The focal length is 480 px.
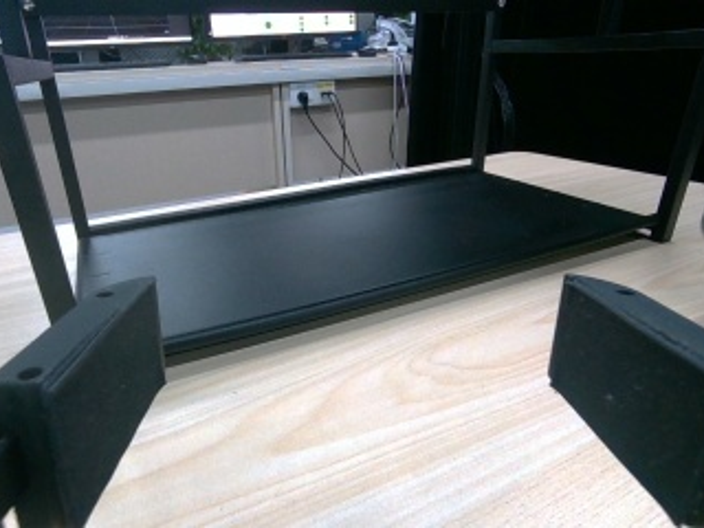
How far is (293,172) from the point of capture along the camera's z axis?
5.204 ft

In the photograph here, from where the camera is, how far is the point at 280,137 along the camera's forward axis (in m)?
1.506

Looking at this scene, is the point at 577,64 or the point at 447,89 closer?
the point at 577,64

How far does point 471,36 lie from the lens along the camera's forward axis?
51.20 inches

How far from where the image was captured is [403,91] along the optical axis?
166.8 cm

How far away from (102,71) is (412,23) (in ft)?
3.492

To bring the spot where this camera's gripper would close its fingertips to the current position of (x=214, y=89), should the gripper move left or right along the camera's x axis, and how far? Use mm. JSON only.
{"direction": "left", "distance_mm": 401}

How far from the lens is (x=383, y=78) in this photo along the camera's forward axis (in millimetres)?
1622

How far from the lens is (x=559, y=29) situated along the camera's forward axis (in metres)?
1.176

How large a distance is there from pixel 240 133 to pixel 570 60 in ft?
2.978

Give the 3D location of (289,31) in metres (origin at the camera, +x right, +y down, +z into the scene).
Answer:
(-0.228, -0.837, 1.707)

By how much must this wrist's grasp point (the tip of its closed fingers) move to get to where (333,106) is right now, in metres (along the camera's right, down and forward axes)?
(-0.065, -0.521, 1.445)

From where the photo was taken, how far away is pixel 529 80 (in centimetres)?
128.3

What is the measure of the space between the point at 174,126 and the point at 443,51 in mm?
814

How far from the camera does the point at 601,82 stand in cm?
112.4

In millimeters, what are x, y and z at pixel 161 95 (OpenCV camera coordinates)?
(-532, -471, 1299)

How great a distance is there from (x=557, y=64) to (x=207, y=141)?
3.166 feet

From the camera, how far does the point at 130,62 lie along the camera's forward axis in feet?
4.864

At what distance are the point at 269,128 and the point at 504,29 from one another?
28.22 inches

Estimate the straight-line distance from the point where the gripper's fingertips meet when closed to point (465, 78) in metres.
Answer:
1.372

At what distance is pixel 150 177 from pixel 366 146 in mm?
733

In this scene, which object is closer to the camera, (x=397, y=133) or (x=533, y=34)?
(x=533, y=34)

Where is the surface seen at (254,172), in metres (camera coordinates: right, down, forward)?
(-0.316, -0.293, 1.517)

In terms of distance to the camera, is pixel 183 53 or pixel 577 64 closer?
pixel 577 64
